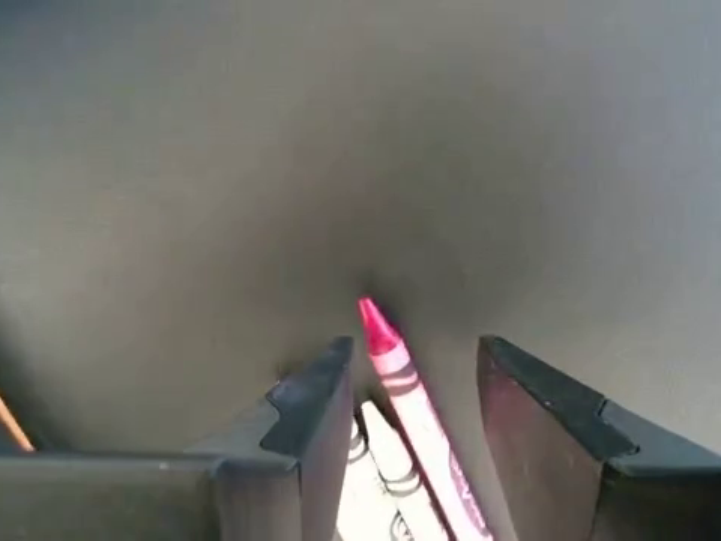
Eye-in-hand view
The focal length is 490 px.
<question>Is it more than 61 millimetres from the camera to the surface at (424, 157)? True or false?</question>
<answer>True.</answer>
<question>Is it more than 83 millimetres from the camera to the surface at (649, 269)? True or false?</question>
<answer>True.</answer>
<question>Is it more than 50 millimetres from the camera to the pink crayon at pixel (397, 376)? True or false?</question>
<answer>True.</answer>
